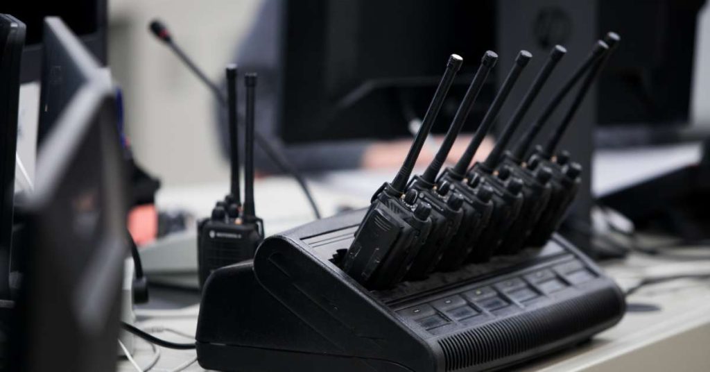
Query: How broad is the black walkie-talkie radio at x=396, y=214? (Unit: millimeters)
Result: Around 61 millimeters.
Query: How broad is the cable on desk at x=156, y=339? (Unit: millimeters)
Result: Around 7 millimeters.
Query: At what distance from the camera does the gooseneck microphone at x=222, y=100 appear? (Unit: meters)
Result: Around 1.867 meters.
